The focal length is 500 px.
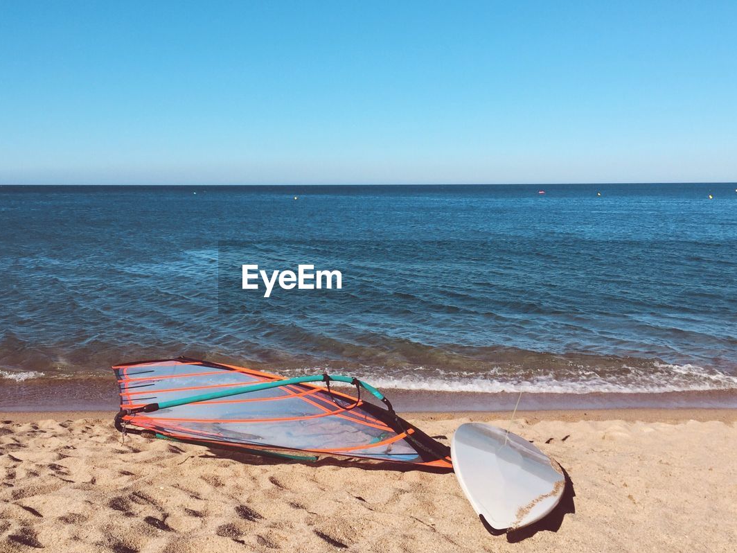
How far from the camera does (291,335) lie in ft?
46.4

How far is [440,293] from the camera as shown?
19.0 meters

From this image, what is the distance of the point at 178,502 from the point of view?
16.8 feet

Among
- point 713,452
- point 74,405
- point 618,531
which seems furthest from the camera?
point 74,405

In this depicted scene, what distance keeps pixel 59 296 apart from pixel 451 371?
47.3ft

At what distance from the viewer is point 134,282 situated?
20.5 metres

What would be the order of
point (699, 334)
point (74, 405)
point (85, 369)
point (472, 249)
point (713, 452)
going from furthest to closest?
point (472, 249) > point (699, 334) > point (85, 369) > point (74, 405) > point (713, 452)

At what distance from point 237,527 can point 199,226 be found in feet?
151

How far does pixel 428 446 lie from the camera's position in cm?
606

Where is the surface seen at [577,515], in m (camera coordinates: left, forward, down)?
(-2.11, 5.17, 2.42)

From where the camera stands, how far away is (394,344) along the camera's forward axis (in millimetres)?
13320

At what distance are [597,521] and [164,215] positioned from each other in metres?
62.0

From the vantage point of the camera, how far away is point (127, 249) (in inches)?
1201

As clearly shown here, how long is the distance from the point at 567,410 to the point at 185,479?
23.4 feet

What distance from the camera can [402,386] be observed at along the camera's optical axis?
10811mm

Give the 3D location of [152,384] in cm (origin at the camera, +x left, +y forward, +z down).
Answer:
(326, 746, 163)

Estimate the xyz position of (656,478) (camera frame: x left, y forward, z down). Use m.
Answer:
(-3.49, 6.22, 2.45)

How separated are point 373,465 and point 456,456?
47.9 inches

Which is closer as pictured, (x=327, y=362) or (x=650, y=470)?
(x=650, y=470)

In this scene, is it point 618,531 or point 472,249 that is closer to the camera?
point 618,531

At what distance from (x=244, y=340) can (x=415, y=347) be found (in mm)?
4708

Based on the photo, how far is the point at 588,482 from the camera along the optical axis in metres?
5.98
